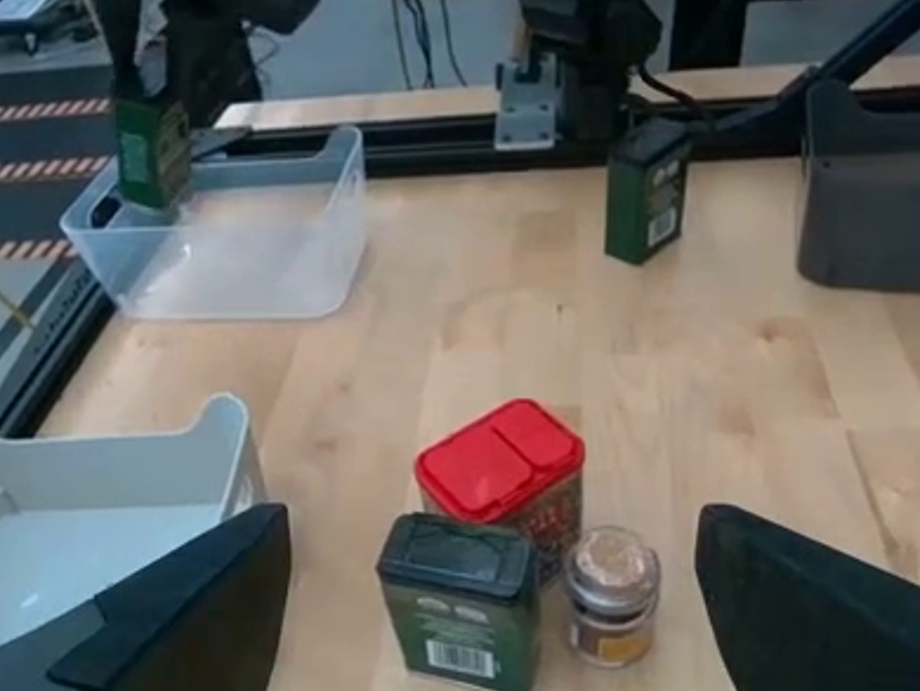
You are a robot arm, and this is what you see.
Looking through the wrist camera, the vertical separation between the gripper's forward line and the round jar at (612, 560) is 4 inches down.
The red-capped paprika tin at (501, 475) is located 8 inches from the end effector's fingertips.
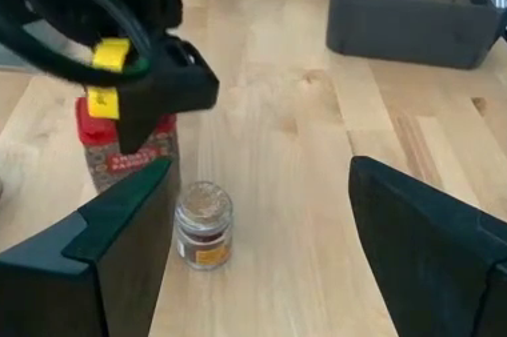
The grey bin at (420, 16) is located 16 inches from the end effector's fingertips.
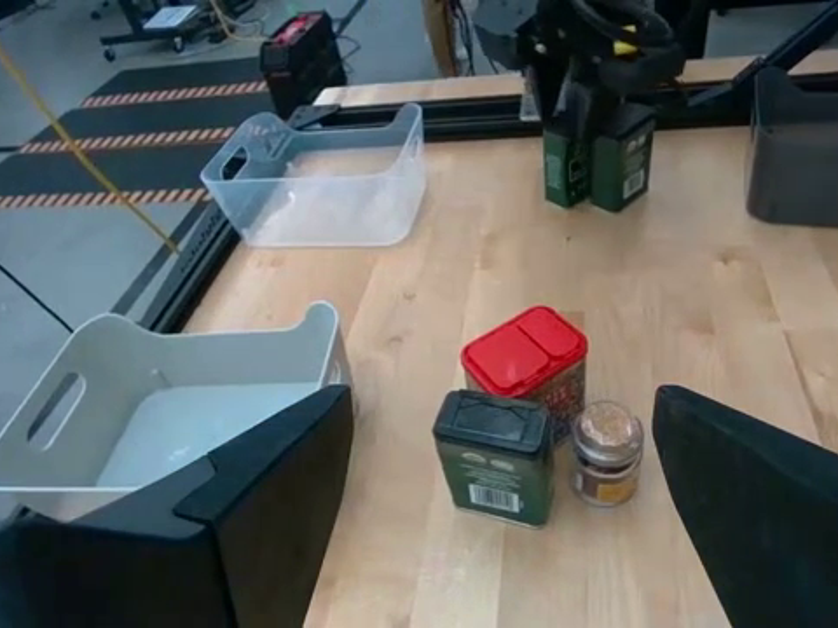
The red-capped paprika tin at (524, 360) is located 8 inches from the end effector's fingertips.
